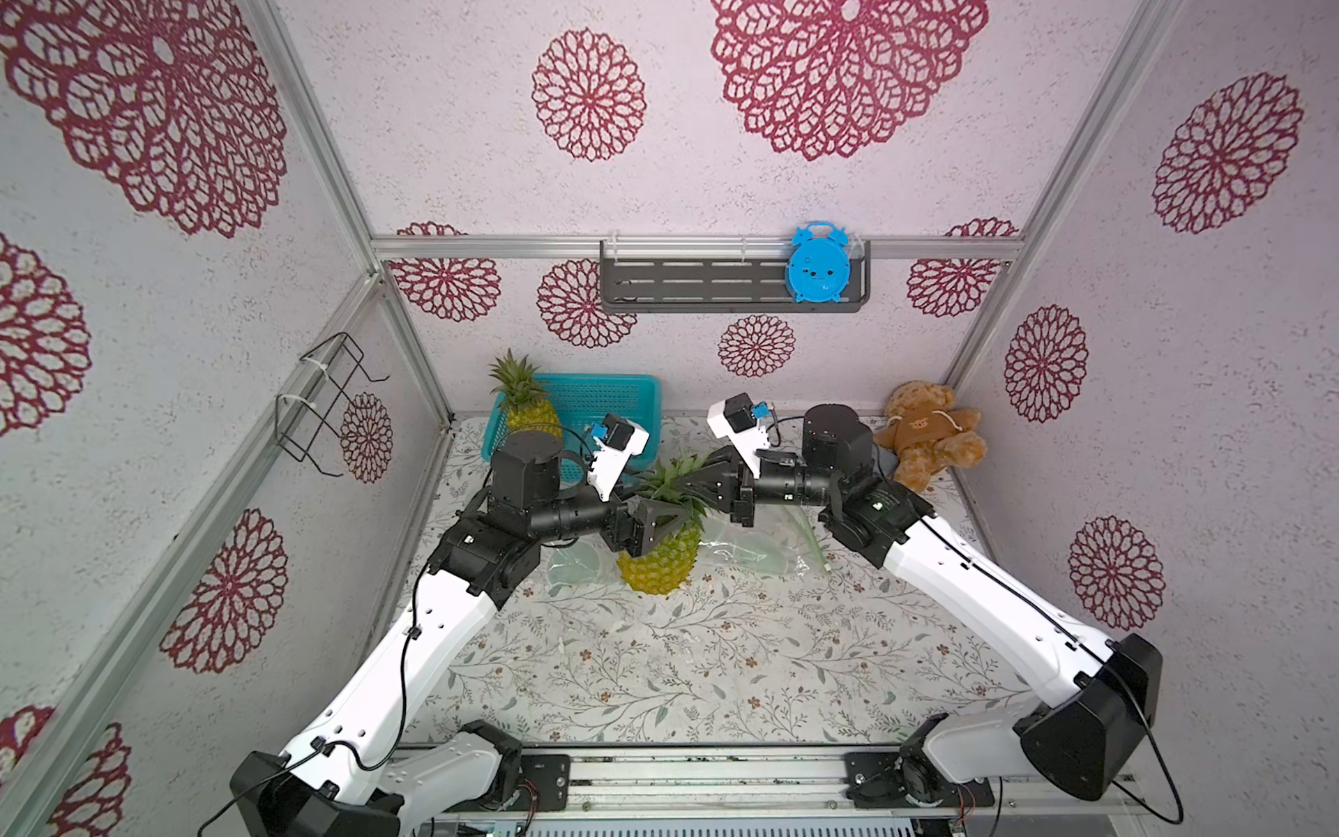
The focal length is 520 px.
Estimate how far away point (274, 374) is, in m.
0.743
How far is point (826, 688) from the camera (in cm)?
84.4
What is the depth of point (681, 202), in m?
0.904
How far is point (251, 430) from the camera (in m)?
0.700
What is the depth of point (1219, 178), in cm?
63.7
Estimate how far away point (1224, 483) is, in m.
0.635
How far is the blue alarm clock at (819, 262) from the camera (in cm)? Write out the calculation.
Endpoints: (787, 262), (851, 262)
Actual span ≈ 11.2 cm
Span in pixels = 851 − 787 = 64 px
Distance from the camera = focal length × actual span / span in pixels = 520 × 11.2 / 64 = 91.0 cm
